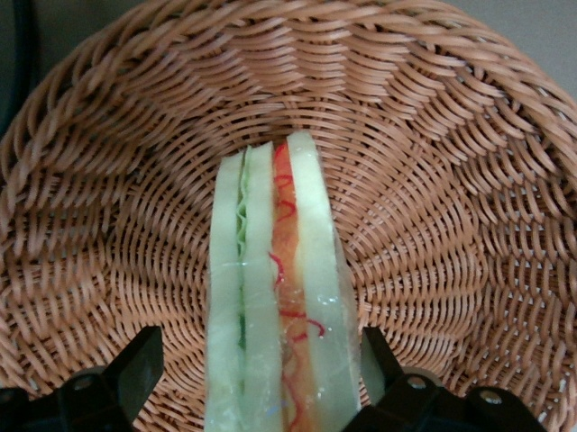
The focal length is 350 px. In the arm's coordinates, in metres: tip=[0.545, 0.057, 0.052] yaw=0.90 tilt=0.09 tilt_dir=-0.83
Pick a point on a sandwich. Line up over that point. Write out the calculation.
Sandwich: at (275, 296)
Spot straight below the gripper: (265, 332)
Gap right in the picture ≈ 0.007 m
Gap up in the picture ≈ 0.033 m
Picture right, in the arm's axes = (cos(yaw), sin(yaw)) = (cos(0.90), sin(0.90)) = (0.622, 0.783)
Picture up, in the arm's axes = (-sin(yaw), cos(yaw)) = (-0.783, 0.622)
Move = gap right × picture right + gap up × picture up = 0.007 × (0.622, 0.783) + 0.033 × (-0.783, 0.622) = (-0.021, 0.026) m
Target = tip + move = (0.545, 0.057) + (-0.021, 0.026) = (0.524, 0.083) m
Distance to move = √((-0.021)² + 0.026²) = 0.033 m
Lined up before the move (within 0.02 m)? 0.033 ≥ 0.02, so no
